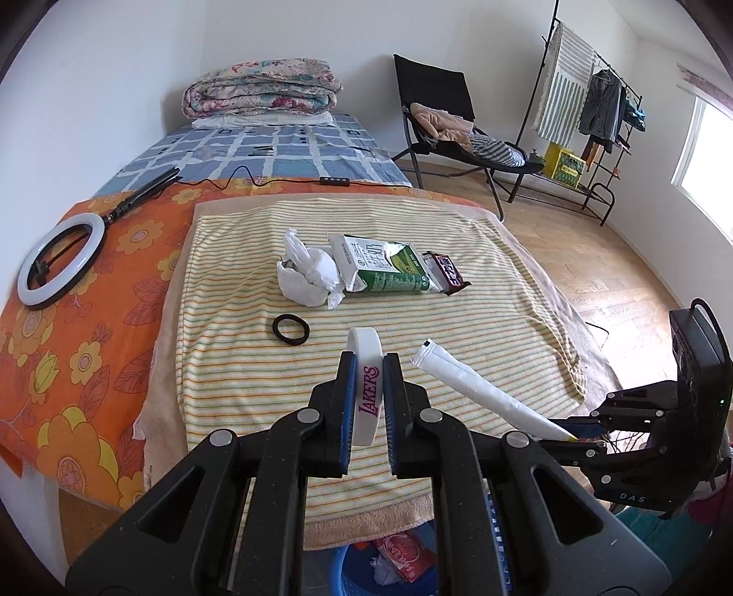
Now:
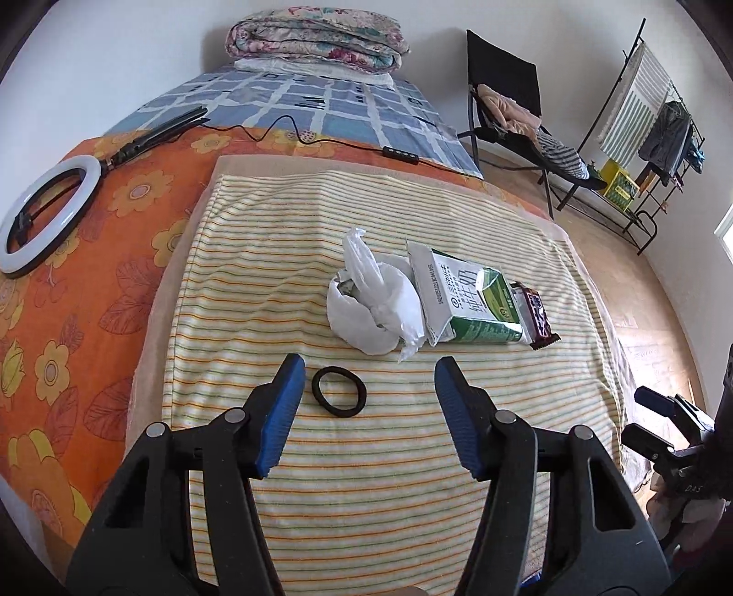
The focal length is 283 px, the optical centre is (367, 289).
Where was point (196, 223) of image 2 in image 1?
[188, 249]
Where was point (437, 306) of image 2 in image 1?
[348, 266]
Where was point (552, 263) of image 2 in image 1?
[471, 236]
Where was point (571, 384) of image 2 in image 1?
[494, 319]
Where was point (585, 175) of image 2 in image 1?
[520, 163]
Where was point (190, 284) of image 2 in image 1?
[189, 285]
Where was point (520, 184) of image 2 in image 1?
[468, 186]
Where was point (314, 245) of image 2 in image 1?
[269, 250]
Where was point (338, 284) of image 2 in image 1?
[282, 263]
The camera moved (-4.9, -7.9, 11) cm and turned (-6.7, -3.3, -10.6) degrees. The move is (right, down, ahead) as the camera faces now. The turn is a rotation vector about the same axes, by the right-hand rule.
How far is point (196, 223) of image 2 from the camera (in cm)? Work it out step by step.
In image 1: (188, 249)
Lens distortion: too large to triangulate
Depth by eye ~ 25.7 cm
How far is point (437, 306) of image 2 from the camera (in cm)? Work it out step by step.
In image 1: (348, 266)
Lens distortion: small
With the camera's turn undone = (348, 266) rotated by (6.7, 3.3, 10.6) degrees = (372, 231)
Shift in y = 231 - 306 = -75 px
Pixels from centre = 231 - 289 = -58 px
Depth = (focal length * move down - pixels from centre * move ahead) / shift = (283 * (-7.9) - (-58) * 11) / (-75) = (-2235.7 - (-638)) / (-75) = -1597.7 / (-75) = 21.3 cm
